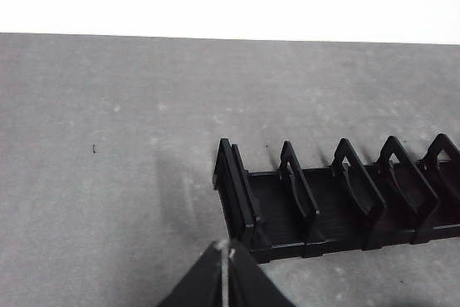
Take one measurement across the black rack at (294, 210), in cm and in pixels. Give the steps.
True size ≈ 12.7 cm
Edges: (348, 141), (351, 249)
Size in the image = √((351 - 348)² + (249 - 141)²) = 108 px
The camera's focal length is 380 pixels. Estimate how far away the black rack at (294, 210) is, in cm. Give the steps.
Depth = focal length × true size / size in the image = 380 × 12.7 / 108 = 44.7 cm
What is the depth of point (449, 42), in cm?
85.8
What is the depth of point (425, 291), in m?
0.42
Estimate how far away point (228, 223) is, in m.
0.43
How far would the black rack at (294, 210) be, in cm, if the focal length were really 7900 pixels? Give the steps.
Depth = focal length × true size / size in the image = 7900 × 12.7 / 108 = 929.0 cm
